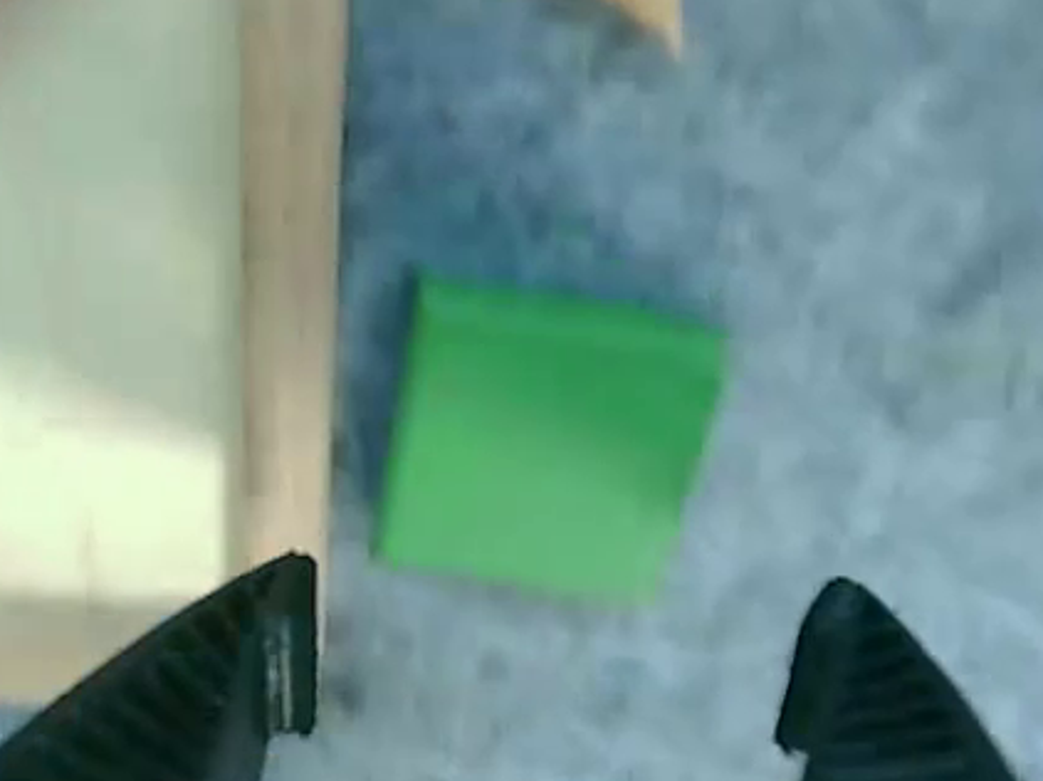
(1) What's the minimum gripper opening that fits around the green square at (552, 413), in centimetres?
Solution: 3.5cm
